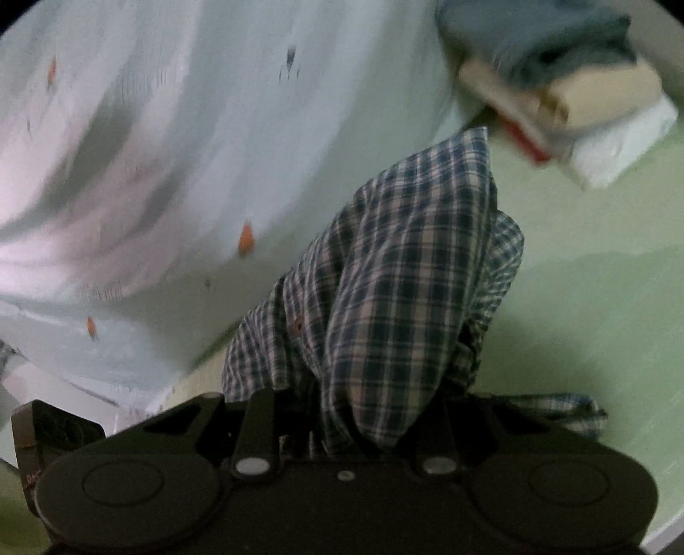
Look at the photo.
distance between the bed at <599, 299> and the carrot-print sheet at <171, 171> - 23.0 inches
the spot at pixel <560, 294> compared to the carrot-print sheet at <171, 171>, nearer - The spot at pixel <560, 294>
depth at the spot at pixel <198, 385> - 28.5 inches
